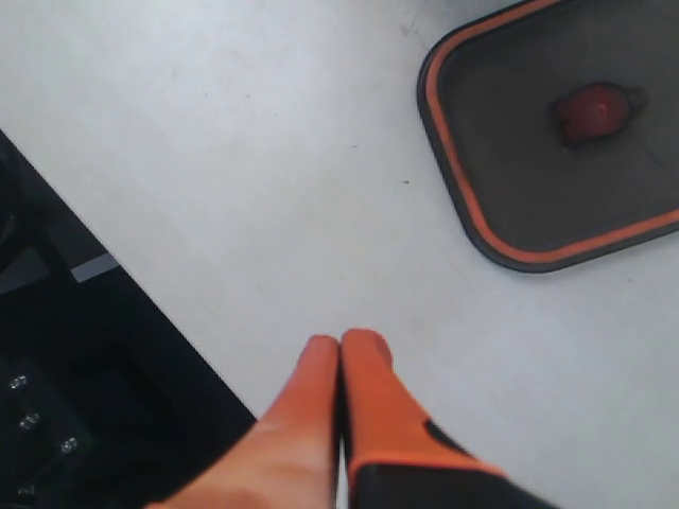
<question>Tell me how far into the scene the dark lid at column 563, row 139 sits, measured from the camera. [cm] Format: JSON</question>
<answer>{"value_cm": 30.9}</answer>
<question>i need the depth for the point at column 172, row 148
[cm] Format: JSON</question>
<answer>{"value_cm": 34.4}</answer>
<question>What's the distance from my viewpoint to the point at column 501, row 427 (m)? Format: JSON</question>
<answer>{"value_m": 0.303}</answer>
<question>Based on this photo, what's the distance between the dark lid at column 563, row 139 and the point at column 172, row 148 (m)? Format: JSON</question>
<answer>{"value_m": 0.244}</answer>
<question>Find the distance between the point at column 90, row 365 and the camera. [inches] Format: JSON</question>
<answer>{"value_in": 18.7}</answer>
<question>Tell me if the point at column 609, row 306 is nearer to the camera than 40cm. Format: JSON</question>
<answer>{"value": true}</answer>
